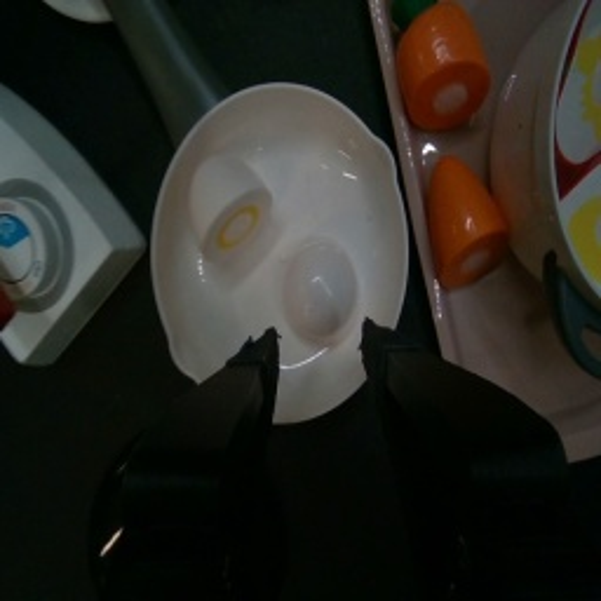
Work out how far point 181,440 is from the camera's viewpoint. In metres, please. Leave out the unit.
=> 0.077
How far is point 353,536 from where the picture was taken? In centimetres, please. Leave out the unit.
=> 21.1
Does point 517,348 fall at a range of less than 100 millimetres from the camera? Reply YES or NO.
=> NO.
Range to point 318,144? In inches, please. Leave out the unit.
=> 7.2
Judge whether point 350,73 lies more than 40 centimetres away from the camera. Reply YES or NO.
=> NO.
